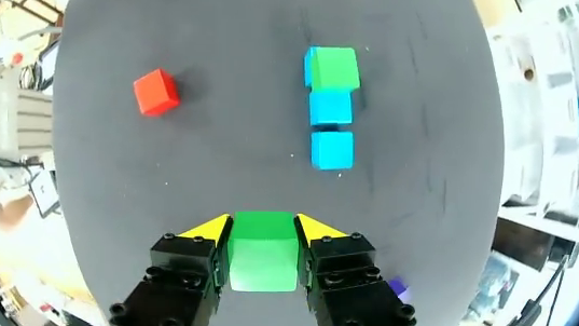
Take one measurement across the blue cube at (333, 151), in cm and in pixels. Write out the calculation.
Real size: about 3.0 cm
Edges: (333, 132), (333, 168)
Size in pixels = 168 - 132 = 36 px
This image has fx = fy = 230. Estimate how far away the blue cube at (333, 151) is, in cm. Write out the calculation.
Distance from the camera = focal length * real size / size in pixels = 230 * 3.0 / 36 = 19.2 cm
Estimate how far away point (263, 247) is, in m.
0.08
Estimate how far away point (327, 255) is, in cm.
6.7
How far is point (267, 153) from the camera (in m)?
0.21
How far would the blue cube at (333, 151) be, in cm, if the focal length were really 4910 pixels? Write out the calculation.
Distance from the camera = focal length * real size / size in pixels = 4910 * 3.0 / 36 = 409.2 cm
